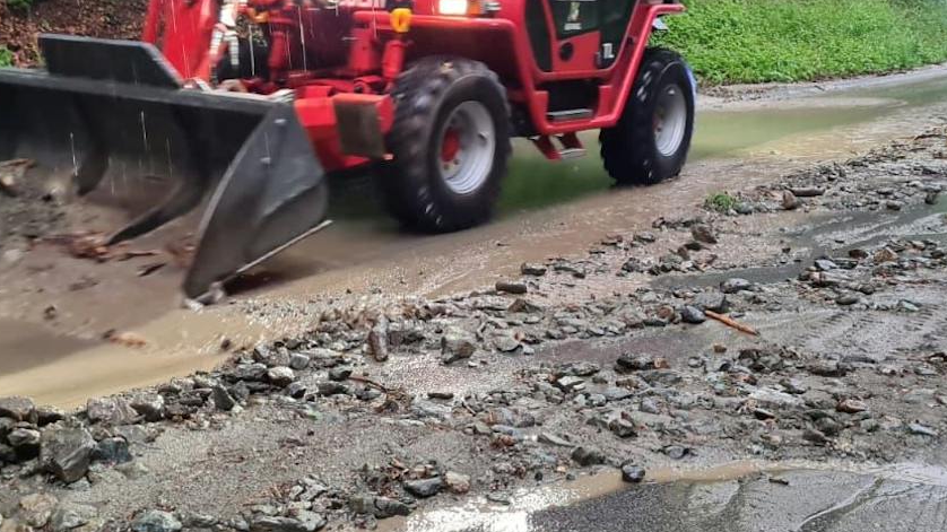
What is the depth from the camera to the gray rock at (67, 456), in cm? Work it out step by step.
Edge pixels: (68, 421), (68, 484)
Physical span across the view ≈ 21.4 cm
Span in the image = 484 − 421 = 63 px
Focal length ≈ 1120 px
Distance from the camera = focal length × physical span / span in the image = 1120 × 21.4 / 63 = 380.4 cm
